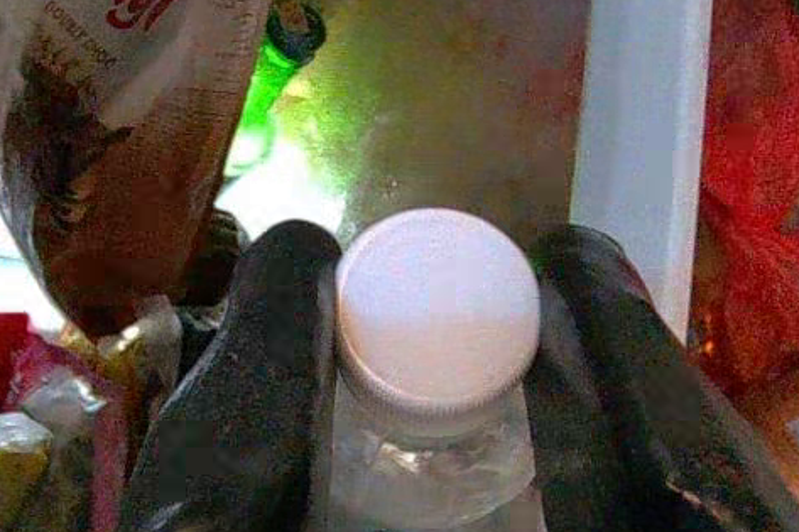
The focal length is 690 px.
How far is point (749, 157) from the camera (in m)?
0.265
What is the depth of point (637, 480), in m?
0.061
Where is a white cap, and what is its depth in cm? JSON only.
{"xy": [436, 289], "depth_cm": 8.5}
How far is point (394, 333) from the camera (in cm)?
8.3
